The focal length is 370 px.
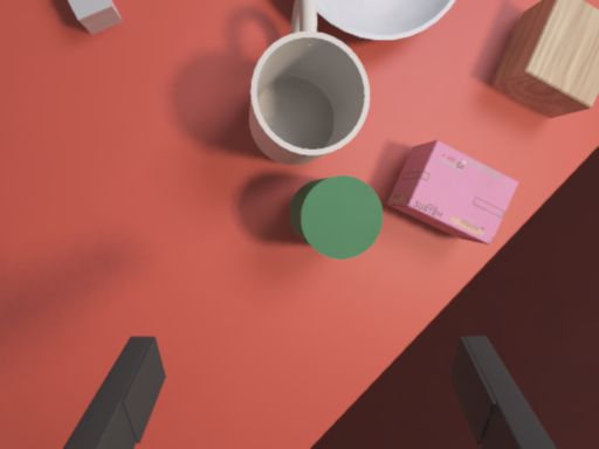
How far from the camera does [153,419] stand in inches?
11.26

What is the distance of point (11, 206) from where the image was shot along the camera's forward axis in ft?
0.851

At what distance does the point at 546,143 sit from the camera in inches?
12.40

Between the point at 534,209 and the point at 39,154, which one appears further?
the point at 534,209

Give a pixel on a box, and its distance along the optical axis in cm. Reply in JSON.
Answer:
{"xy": [453, 192], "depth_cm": 26.4}

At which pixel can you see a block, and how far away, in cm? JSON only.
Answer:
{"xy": [552, 59], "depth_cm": 26.7}

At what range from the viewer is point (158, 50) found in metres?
0.265

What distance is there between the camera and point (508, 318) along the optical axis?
1.577 feet

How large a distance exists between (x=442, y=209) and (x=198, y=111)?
7.43 inches

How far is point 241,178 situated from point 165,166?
2.17 inches

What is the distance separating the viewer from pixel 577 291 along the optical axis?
1.423 ft

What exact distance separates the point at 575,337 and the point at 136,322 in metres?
0.429

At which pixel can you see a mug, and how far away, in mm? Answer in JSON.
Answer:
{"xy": [307, 92], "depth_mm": 279}

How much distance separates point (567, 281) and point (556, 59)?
301mm

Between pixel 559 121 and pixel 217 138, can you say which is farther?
pixel 559 121

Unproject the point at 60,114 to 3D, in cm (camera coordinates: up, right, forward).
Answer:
(7.6, -16.5, 25.9)

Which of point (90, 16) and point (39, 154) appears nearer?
point (90, 16)

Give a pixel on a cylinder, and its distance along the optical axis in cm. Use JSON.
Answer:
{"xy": [337, 215], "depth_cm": 23.3}

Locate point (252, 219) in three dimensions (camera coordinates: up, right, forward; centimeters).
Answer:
(0.4, -3.6, 28.4)

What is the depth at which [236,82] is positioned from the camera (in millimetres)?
275

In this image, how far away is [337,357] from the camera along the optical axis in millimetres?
304
